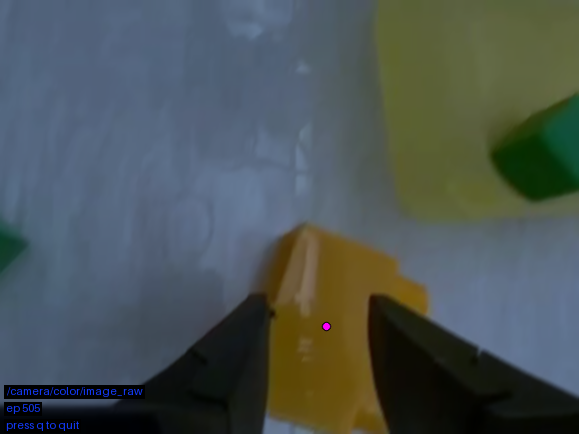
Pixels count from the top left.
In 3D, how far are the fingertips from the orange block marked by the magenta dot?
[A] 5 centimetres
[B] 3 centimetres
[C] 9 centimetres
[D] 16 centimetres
B
